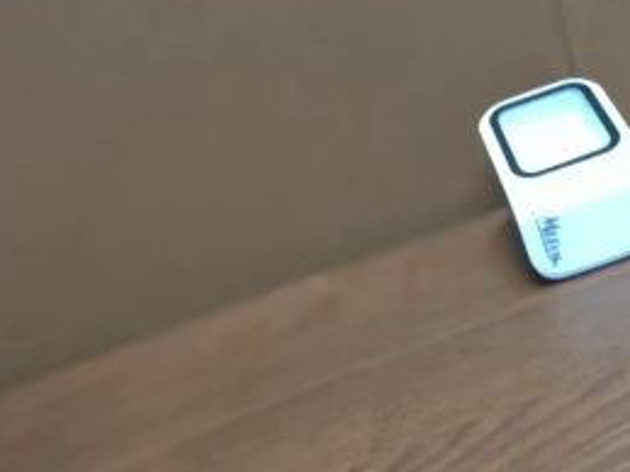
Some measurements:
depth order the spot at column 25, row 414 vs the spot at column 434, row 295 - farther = The spot at column 25, row 414.
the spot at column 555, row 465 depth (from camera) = 34.0 cm.
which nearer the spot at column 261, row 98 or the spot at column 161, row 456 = The spot at column 161, row 456.
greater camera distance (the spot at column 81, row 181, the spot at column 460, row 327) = The spot at column 81, row 181.
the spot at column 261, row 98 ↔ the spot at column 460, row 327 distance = 23.9 cm.
